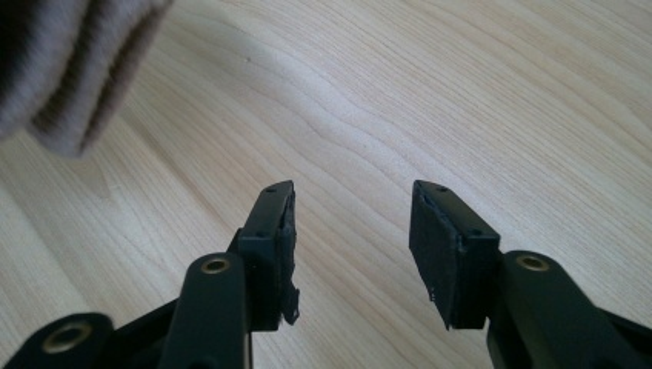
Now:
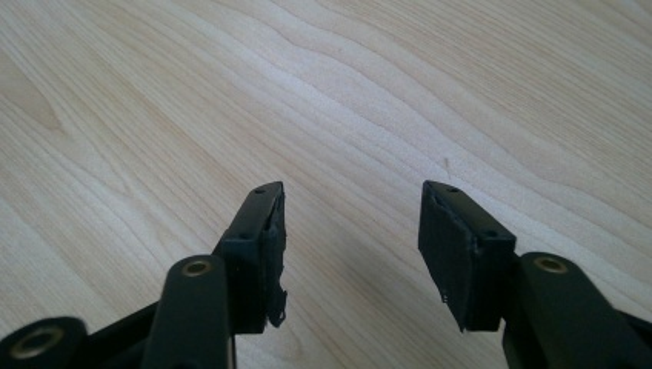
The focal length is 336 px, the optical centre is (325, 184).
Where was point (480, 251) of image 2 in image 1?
on the gripper
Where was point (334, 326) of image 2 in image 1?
out of view
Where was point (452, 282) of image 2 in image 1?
on the gripper
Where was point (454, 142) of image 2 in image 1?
hidden
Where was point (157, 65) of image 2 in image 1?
[198, 145]
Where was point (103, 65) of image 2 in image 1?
[151, 141]
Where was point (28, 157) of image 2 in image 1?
[79, 221]
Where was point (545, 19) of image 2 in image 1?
[556, 132]
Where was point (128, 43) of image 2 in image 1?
[174, 122]
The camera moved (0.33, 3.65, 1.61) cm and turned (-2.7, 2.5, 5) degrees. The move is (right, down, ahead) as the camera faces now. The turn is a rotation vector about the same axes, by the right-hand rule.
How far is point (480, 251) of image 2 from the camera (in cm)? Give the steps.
Same point in image 1: it moves with the camera, so can't triangulate
Depth ≈ 6.9 cm
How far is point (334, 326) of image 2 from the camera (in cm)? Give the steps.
Same point in image 1: out of view, so can't triangulate
Depth ≈ 13.3 cm
